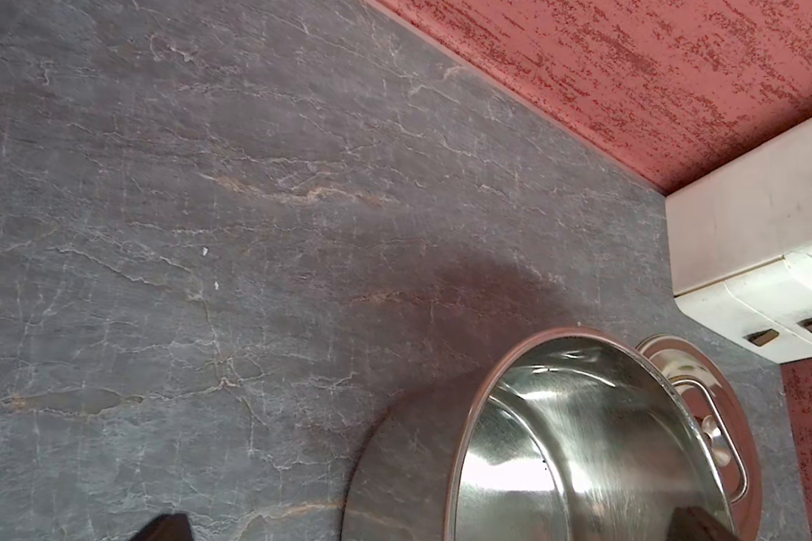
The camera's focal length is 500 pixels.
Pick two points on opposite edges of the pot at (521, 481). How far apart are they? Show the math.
Real size ≈ 29.2 cm
Opposite edges: (345, 512), (730, 512)
Apparent size = 730 - 345 = 385 px
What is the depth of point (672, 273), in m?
0.744
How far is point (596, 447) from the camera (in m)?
0.468
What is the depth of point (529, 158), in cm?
67.0
